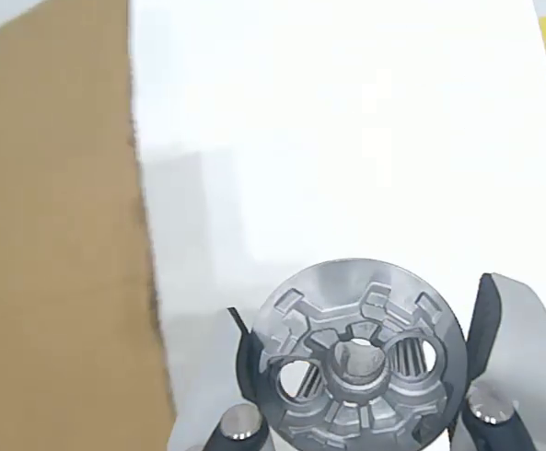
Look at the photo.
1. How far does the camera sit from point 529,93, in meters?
0.325 metres.
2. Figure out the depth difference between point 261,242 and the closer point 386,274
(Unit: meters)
0.222 metres.
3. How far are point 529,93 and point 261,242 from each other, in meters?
0.237 metres.
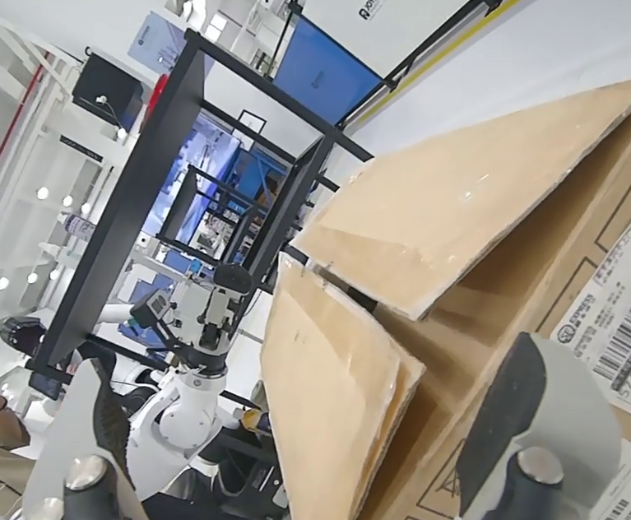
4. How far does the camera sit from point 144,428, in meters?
0.556 metres.
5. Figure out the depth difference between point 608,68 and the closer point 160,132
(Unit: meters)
0.493 metres.
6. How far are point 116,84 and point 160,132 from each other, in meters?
2.807 metres.
